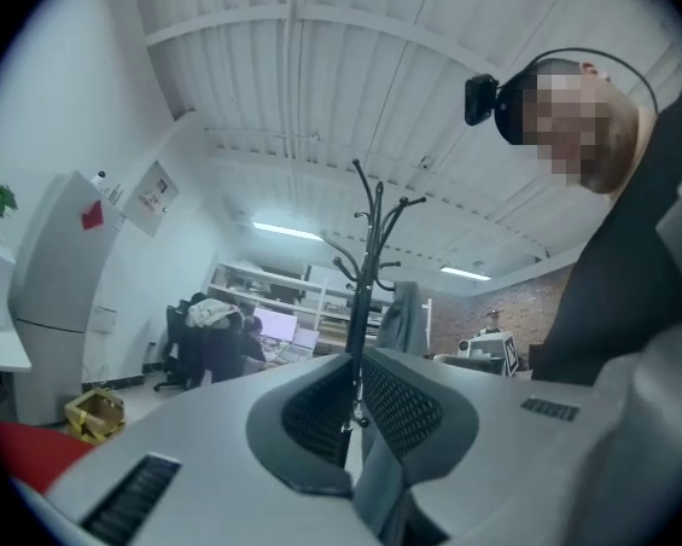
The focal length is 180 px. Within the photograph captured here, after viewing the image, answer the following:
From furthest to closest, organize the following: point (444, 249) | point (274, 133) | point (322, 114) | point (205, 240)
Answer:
point (444, 249) → point (205, 240) → point (274, 133) → point (322, 114)

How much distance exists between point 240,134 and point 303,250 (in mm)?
2354

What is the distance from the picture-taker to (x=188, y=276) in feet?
7.218

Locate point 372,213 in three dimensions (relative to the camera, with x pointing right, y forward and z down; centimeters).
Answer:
(9.7, 54.2, -18.7)

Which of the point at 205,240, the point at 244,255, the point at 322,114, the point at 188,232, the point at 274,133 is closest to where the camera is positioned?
the point at 322,114

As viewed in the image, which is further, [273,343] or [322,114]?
[273,343]

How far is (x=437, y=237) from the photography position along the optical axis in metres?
2.656

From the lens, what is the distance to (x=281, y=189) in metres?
2.370

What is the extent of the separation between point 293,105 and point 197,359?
221.7 cm

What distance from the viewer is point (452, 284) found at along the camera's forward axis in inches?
149.43

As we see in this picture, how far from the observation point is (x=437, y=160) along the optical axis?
1.469m

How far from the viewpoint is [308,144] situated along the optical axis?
5.359 ft

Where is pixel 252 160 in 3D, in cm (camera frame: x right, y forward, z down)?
(-103.9, 178.3, -128.2)

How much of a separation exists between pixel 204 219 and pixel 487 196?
375.8 cm

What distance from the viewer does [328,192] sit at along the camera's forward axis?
229.2cm

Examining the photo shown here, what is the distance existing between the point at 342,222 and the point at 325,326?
1670mm

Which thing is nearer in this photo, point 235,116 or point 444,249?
point 235,116

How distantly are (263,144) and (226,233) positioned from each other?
6.435 ft

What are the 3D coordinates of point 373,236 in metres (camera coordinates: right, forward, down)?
(0.097, 0.529, -0.111)

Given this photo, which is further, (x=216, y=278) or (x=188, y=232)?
(x=216, y=278)

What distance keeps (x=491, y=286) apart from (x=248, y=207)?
5.171m

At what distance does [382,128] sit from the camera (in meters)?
1.323

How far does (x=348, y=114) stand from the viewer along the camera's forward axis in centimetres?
125.5
